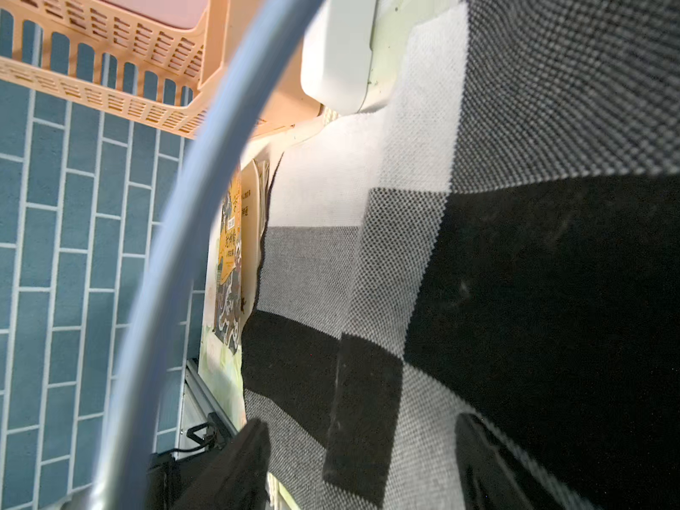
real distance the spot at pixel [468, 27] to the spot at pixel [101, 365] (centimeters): 71.1
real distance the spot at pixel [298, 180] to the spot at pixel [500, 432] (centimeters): 21.4
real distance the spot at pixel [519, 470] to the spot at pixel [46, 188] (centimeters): 69.6
